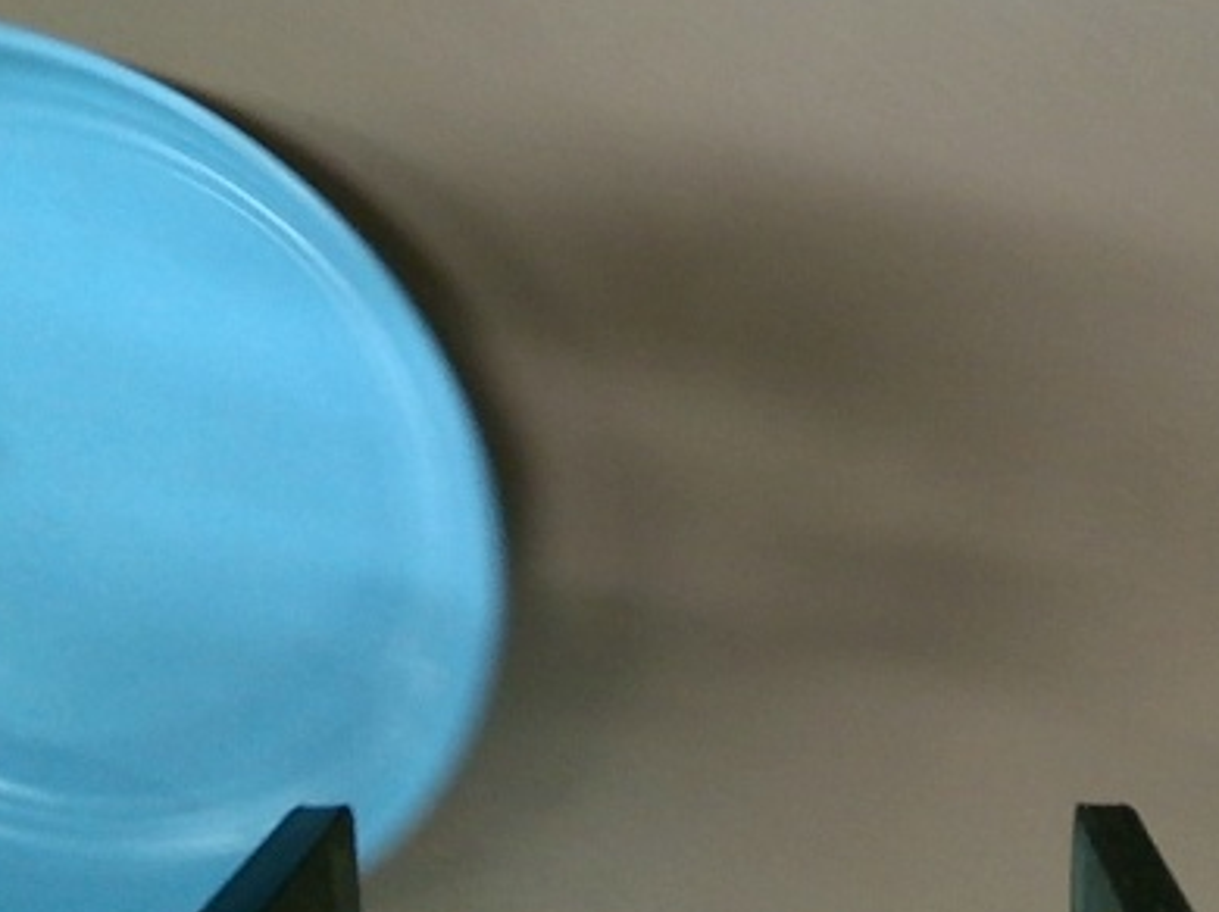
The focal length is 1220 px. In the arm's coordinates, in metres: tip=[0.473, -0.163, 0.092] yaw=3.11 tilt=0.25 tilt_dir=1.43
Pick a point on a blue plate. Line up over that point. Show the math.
Blue plate: pixel (254, 545)
Spot straight below the gripper: (756, 507)
Offset right in the image ≈ -0.108 m
Offset up in the image ≈ -0.004 m
Image right, in the arm's axes = (cos(yaw), sin(yaw)) = (cos(3.11), sin(3.11)) = (-1.000, 0.032)
Image up, in the arm's axes = (-sin(yaw), cos(yaw)) = (-0.032, -1.000)
Move = offset right × image right + offset up × image up = -0.108 × (-1.000, 0.032) + (-0.004) × (-0.032, -1.000) = (0.108, 0.001) m
Target = tip + move = (0.473, -0.163) + (0.108, 0.001) = (0.581, -0.162) m
Distance to move = √(0.108² + 0.001²) = 0.108 m
Lined up already (within 0.02 m)? 0.108 ≥ 0.02, so no
